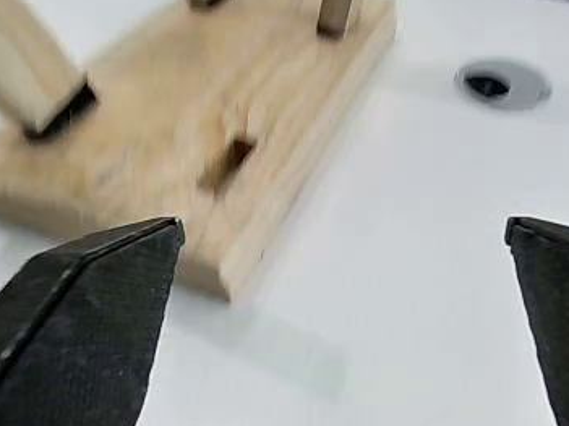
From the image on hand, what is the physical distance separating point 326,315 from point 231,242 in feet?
0.159

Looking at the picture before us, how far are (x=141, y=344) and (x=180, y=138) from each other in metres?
0.158

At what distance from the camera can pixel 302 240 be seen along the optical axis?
225 millimetres

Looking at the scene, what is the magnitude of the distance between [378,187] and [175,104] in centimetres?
10.9

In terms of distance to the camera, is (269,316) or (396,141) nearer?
(269,316)

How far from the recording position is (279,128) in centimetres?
23.9

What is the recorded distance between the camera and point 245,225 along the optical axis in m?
0.197

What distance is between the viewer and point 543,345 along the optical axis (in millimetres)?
82

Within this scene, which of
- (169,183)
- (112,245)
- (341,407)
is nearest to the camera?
(112,245)

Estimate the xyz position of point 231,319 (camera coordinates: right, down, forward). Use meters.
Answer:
(-0.021, 0.042, 0.201)

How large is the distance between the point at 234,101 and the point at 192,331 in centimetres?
11.7

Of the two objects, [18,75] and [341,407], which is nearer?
[341,407]

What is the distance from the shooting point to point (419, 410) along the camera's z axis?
16.9cm

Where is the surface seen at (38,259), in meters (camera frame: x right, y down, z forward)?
(-0.036, 0.007, 0.078)

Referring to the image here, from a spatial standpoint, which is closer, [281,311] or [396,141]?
[281,311]

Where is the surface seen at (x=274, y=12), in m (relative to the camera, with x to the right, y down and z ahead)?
(-0.006, -0.129, 0.318)

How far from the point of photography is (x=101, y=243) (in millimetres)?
85

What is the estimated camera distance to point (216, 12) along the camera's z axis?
0.319 m

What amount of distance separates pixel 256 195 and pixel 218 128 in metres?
0.051

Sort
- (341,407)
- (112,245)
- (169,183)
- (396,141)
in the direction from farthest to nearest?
(396,141)
(169,183)
(341,407)
(112,245)

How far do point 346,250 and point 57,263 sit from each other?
15.5 cm

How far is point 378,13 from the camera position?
12.37 inches

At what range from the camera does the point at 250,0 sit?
1.075 feet
